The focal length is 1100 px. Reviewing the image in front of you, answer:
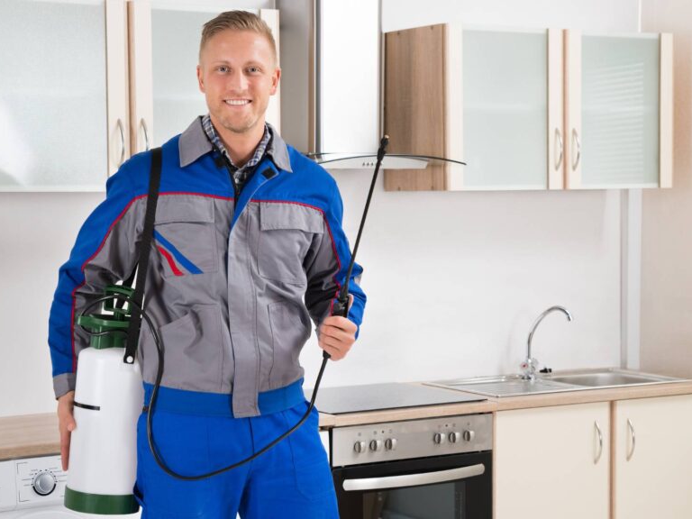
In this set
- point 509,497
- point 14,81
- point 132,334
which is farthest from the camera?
point 509,497

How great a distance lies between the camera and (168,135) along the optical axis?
3.33 m

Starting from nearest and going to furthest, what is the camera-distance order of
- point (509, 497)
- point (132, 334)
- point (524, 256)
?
point (132, 334) < point (509, 497) < point (524, 256)

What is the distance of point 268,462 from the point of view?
7.37 feet

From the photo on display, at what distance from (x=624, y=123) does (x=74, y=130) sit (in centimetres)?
204

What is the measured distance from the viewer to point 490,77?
3.84 metres

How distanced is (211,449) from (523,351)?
7.74 feet

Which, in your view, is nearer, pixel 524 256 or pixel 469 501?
pixel 469 501

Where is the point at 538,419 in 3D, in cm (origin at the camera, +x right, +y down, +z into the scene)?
(65, 54, 373)

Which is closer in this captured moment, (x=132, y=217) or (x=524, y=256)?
(x=132, y=217)

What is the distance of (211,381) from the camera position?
223cm

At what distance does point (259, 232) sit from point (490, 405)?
1.58 metres

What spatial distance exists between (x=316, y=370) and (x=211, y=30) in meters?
1.90

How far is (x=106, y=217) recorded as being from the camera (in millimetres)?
2294

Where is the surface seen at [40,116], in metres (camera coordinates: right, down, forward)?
(-0.87, -0.41, 3.16)

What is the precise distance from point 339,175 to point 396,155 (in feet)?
1.35

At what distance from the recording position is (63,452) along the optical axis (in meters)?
2.30

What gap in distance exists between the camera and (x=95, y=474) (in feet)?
7.27

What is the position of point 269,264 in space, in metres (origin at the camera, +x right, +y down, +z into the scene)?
(-0.16, 0.01, 2.32)

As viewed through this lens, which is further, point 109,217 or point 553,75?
point 553,75

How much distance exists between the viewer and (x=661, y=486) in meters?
4.01

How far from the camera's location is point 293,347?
91.9 inches

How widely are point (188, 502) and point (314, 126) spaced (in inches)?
62.5
